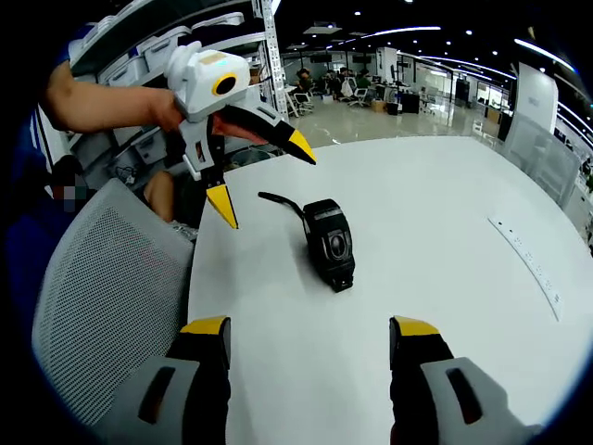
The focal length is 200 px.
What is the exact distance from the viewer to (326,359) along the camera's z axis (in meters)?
0.174

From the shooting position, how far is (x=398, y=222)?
0.991ft

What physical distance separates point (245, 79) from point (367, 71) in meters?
6.567

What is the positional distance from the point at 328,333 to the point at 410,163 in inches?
18.01

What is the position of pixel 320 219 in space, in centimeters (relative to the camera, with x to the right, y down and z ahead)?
(1.8, -0.9, 21.7)

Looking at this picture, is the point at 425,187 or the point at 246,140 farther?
the point at 246,140

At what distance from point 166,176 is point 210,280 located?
2.806 ft

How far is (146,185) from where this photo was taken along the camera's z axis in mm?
778

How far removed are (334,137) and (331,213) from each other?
289.3 centimetres

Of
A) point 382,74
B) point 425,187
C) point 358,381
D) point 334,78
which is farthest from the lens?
point 334,78

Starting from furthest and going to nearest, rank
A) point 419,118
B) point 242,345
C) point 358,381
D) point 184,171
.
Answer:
point 419,118
point 184,171
point 242,345
point 358,381

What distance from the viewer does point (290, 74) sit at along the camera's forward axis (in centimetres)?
466.3

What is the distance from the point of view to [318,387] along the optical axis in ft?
0.498

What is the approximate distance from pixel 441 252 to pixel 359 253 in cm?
13.3

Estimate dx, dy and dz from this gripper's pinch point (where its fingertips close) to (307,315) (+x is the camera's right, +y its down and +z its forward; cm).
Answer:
(0.0, 4.2, 9.0)

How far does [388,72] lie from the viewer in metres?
3.697

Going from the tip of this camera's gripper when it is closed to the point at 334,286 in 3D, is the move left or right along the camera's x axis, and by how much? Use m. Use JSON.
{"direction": "right", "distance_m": 0.034}

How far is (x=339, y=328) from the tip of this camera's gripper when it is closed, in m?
0.097

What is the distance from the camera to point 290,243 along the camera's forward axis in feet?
0.991

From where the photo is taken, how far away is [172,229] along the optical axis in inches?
11.86

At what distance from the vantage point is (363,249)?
0.274 meters

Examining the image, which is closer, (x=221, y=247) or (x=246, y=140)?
(x=221, y=247)

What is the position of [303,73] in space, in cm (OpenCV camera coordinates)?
(-0.5, -337.7, 337.5)

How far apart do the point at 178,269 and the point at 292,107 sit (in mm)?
4464

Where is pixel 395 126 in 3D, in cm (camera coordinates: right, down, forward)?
(166.4, -183.1, 297.3)

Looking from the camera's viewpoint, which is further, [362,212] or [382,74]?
[382,74]

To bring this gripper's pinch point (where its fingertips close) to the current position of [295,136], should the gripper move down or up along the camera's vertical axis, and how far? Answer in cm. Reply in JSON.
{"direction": "up", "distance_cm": 16.4}
